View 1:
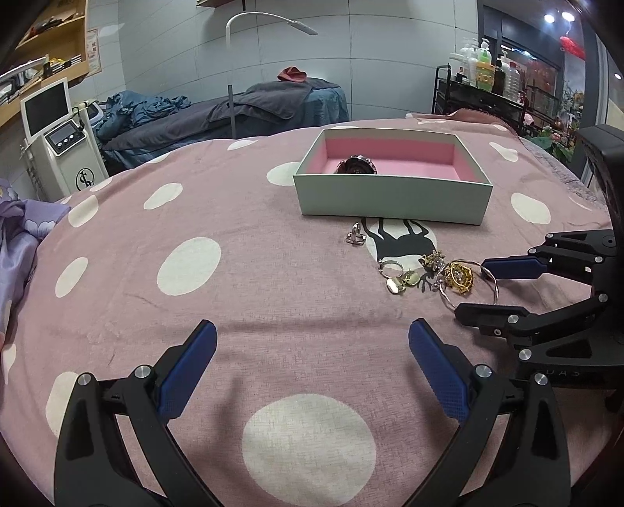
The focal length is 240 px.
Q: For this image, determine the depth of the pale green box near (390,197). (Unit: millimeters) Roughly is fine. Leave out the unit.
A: 216
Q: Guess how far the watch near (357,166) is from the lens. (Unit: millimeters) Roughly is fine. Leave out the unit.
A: 266
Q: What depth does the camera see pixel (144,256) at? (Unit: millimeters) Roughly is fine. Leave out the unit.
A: 216
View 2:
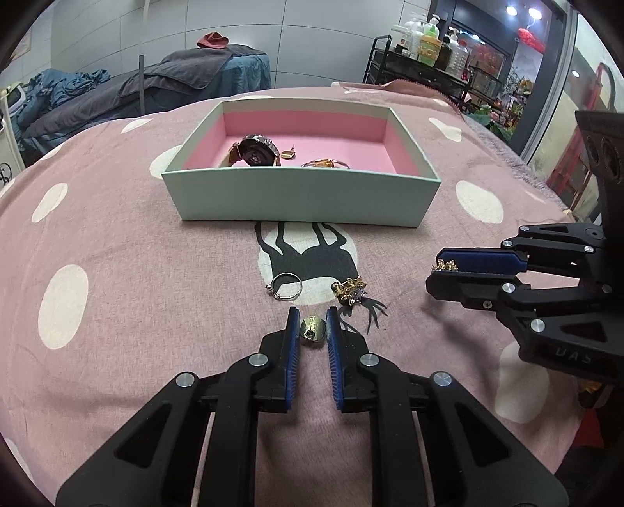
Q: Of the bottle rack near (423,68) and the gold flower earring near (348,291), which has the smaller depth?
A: gold flower earring
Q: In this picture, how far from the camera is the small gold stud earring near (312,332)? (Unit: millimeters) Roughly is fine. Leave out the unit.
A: 124
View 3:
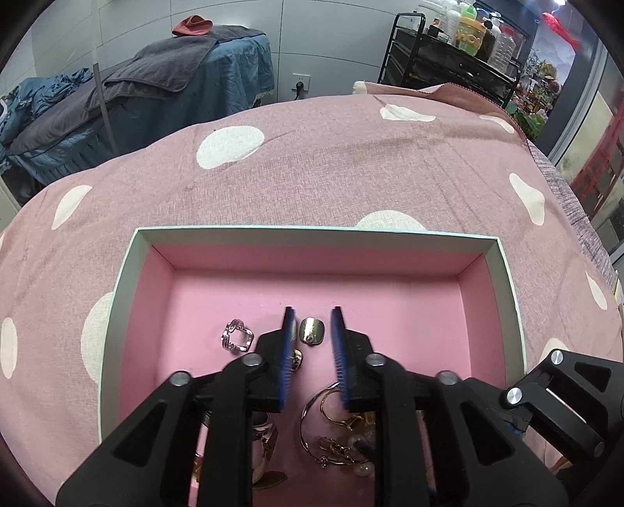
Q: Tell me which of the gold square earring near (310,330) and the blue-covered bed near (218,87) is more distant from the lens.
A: blue-covered bed
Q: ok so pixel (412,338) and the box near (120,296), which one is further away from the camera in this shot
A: pixel (412,338)
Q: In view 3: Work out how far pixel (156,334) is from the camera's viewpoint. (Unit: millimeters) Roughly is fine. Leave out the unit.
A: 115
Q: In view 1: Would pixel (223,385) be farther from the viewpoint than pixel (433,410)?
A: yes
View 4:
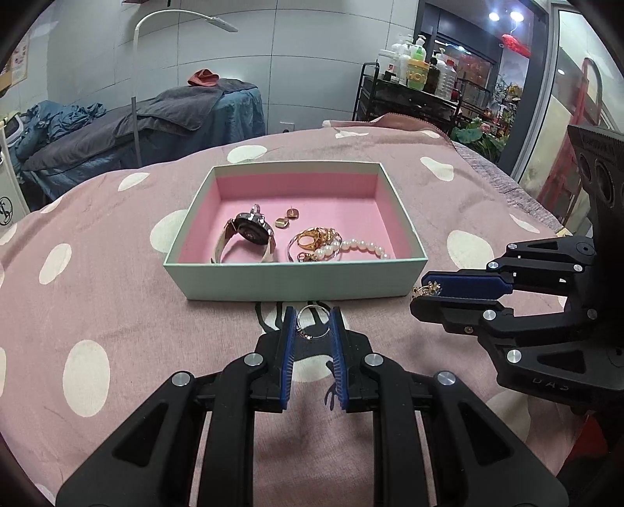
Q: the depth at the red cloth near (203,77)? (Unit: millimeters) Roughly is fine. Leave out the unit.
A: 637
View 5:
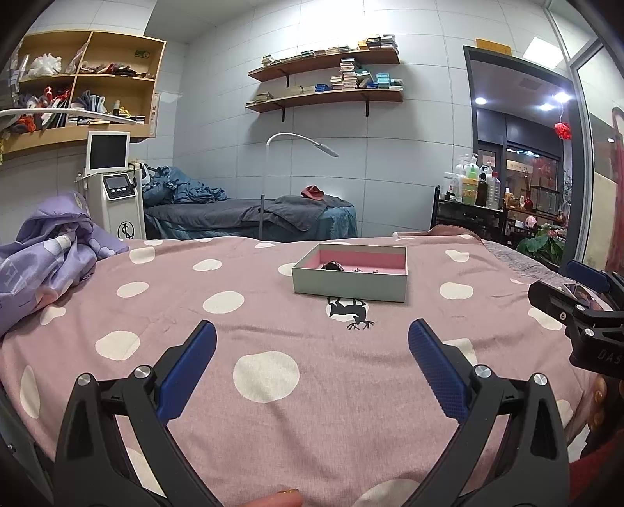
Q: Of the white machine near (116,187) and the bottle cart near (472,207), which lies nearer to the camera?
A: bottle cart
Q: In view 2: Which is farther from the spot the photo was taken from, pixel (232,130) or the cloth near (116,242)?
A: pixel (232,130)
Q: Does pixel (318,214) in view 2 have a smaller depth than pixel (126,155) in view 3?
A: yes
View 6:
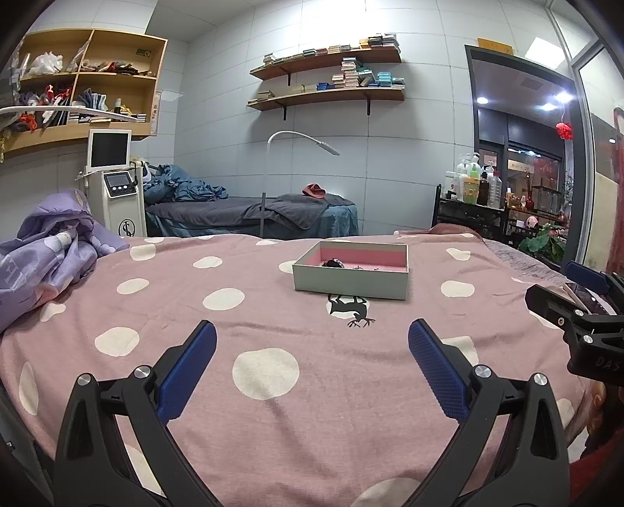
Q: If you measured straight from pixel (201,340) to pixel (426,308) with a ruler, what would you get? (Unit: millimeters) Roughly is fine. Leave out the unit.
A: 332
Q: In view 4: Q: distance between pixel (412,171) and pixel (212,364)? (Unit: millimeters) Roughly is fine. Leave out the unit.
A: 363
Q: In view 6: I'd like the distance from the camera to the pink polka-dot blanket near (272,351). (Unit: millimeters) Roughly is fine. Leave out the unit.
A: 250
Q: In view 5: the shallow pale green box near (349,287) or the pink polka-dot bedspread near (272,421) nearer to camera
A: pink polka-dot bedspread
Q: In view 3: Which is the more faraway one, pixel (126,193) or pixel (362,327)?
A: pixel (126,193)
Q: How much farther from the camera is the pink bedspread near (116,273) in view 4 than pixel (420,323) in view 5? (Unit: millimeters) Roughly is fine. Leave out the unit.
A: 88
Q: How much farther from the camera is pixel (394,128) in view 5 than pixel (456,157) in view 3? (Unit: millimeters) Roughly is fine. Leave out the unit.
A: 1195
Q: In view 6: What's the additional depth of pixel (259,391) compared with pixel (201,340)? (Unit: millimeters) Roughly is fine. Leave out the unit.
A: 102
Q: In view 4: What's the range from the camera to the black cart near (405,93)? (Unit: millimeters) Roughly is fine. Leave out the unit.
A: 679
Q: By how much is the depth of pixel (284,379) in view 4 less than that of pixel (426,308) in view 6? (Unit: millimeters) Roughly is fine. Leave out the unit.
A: 257
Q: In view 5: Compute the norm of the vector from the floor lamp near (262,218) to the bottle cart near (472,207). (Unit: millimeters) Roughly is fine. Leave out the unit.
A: 952
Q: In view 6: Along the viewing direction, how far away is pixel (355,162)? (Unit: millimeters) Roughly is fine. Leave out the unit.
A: 1586
